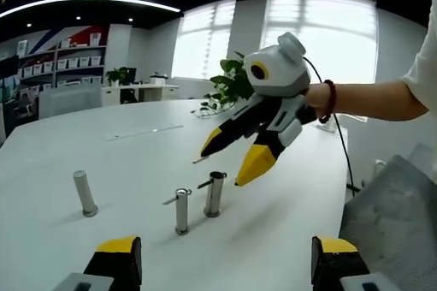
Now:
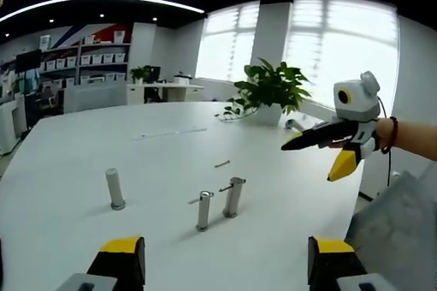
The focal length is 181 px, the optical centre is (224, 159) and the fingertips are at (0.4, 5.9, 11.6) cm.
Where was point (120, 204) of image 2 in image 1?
[92, 210]
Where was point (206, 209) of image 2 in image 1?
[184, 209]
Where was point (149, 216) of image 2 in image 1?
[124, 220]
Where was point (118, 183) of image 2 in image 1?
[87, 187]
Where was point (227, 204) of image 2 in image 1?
[207, 202]
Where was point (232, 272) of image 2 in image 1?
[219, 279]
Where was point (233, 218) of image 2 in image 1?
[216, 218]
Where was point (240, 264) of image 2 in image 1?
[228, 269]
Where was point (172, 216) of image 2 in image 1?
[148, 220]
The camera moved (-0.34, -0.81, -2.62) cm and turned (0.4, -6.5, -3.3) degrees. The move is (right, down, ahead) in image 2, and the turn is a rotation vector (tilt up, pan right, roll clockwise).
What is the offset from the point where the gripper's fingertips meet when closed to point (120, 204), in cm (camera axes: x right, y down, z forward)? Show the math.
In image 1: (92, 210)
Lens distortion: too large to triangulate
Estimated depth ≈ 24.7 cm
Right of the camera ≈ -16.5 cm
Down from the camera ≈ 7.1 cm
From the fingertips = (right, down, depth) - fingertips = (-16.5, 7.1, 24.7) - (0.4, 5.9, 11.6) = (-16.9, 1.2, 13.1) cm
If I closed now, would that point be between the fingertips? no
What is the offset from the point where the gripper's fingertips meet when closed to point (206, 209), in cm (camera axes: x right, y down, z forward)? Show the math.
In image 1: (184, 209)
Lens distortion: small
With the camera's turn undone = (184, 209) rotated by (-0.4, 6.5, 3.3) degrees = (202, 208)
Disparity in x = 202 - 206 = -4 px, too small to triangulate
Estimated depth ≈ 23.1 cm
Right of the camera = (x - centre x) × depth / focal length = (206 - 224) × 23.1 / 181 = -2.3 cm
Down from the camera = (y - centre y) × depth / focal length = (209 - 159) × 23.1 / 181 = 6.4 cm
From the fingertips = (right, down, depth) - fingertips = (-2.3, 6.4, 23.1) - (0.4, 5.9, 11.6) = (-2.7, 0.5, 11.5) cm
If I closed now, would that point be between the fingertips? no
